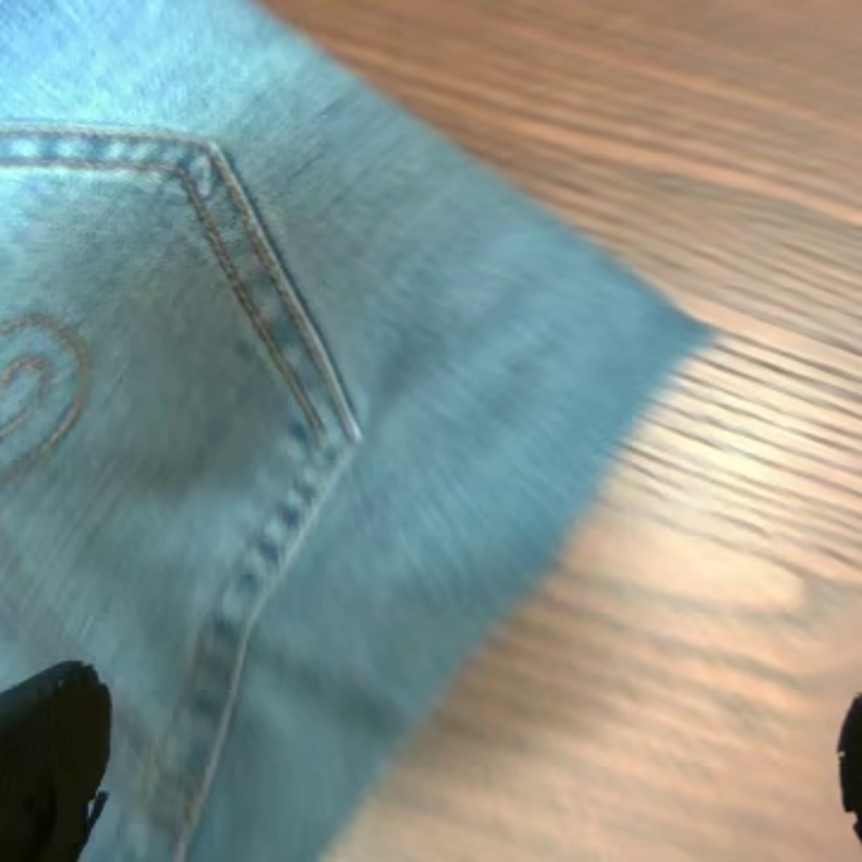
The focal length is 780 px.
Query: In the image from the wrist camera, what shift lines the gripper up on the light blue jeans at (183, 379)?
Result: 5.3 centimetres left; 1.9 centimetres up
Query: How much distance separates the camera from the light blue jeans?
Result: 14.0 centimetres
